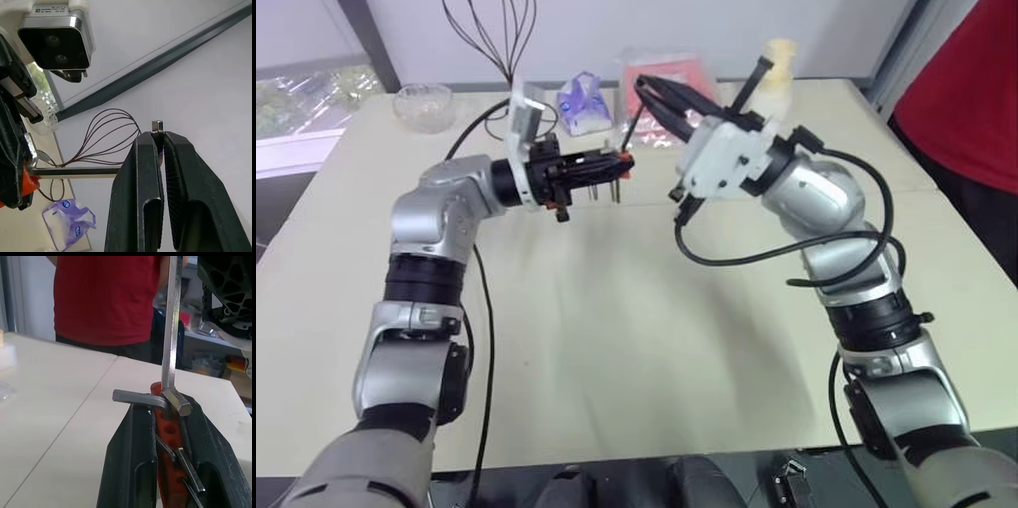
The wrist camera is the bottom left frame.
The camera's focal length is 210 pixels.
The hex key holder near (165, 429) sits 3.0 inches from the camera.
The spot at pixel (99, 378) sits 20.9 inches from the camera.
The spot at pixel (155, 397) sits 3.1 inches from the camera.
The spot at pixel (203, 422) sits 2.7 inches from the camera.
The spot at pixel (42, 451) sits 12.0 inches from the camera.
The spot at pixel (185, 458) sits 2.4 inches from the camera.
